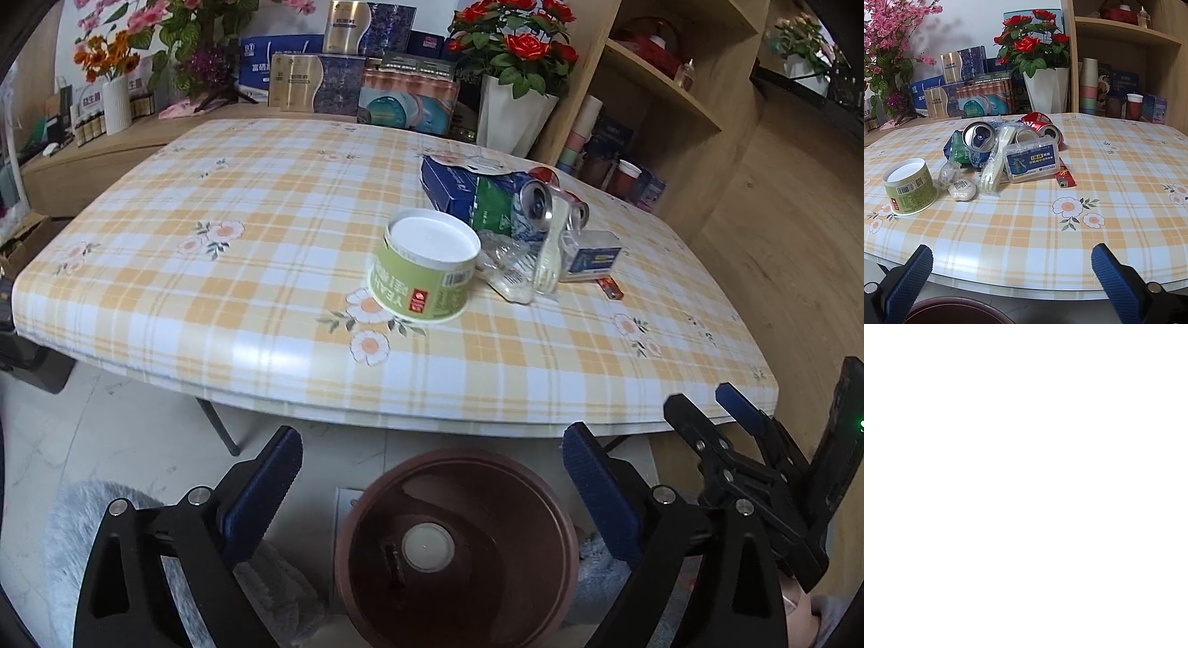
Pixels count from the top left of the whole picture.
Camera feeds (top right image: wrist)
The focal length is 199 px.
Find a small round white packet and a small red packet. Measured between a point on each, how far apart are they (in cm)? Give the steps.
Small round white packet: at (963, 189), depth: about 27.0 cm
Small red packet: at (1064, 176), depth: about 28.3 cm
Gap in the image plane: about 14.5 cm
Depth gap = 28.3 - 27.0 = 1.3 cm
Distance = sqrt(gap in the image plane^2 + depth gap^2) = sqrt(14.5^2 + 1.3^2) = 14.6 cm
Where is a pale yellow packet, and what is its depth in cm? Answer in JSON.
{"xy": [995, 170], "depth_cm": 28.0}
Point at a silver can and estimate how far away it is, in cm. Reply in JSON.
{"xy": [979, 137], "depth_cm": 28.9}
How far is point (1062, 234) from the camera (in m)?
0.206
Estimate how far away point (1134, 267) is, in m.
0.162
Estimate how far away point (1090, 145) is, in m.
0.396
